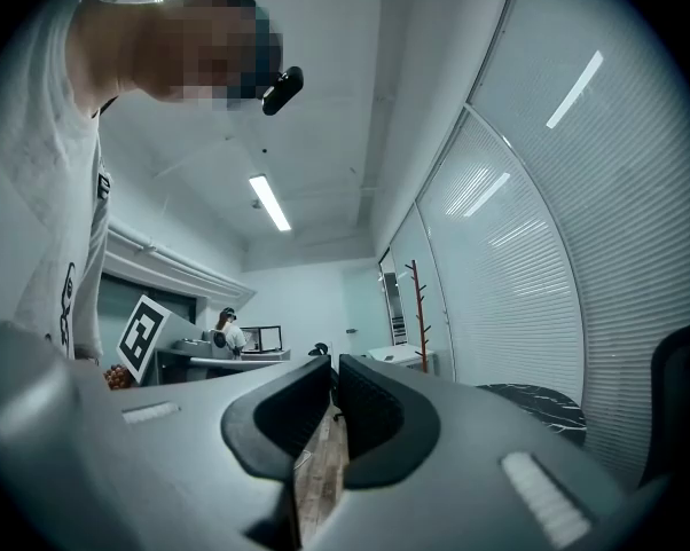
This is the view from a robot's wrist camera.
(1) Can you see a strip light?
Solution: yes
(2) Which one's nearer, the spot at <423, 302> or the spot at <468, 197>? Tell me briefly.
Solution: Pretty sure it's the spot at <468, 197>.
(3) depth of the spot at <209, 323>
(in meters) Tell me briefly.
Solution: Around 2.55 m.
